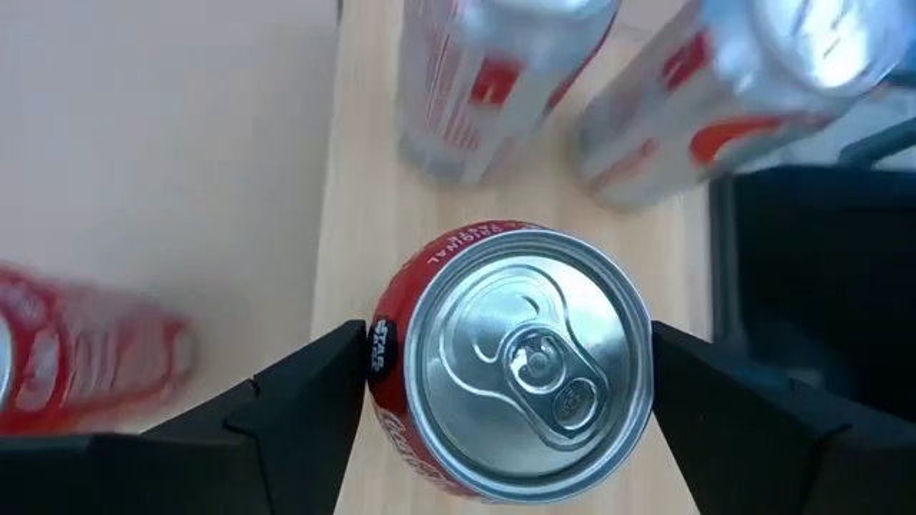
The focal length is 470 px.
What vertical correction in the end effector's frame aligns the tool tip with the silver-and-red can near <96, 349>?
Move 0.024 m down.
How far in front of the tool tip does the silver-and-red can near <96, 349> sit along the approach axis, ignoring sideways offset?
Still 0.037 m.
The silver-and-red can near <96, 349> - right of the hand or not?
Nope.
